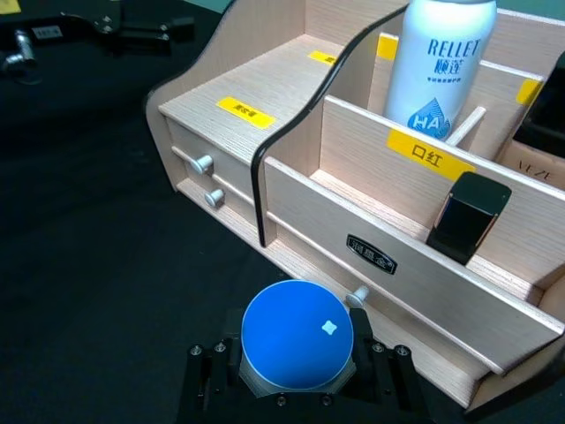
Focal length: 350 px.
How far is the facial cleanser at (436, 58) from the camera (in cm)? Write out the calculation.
True span ≈ 4.3 cm
Endpoints: (398, 43), (475, 73)
Span in pixels = √((475 − 398)² + (73 − 43)²) = 83 px
Distance from the camera = focal length × true span ÷ span in pixels = 350 × 4.3 ÷ 83 = 18.1 cm
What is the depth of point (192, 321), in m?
0.234
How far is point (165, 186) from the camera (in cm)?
32.1
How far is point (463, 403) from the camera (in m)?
0.192
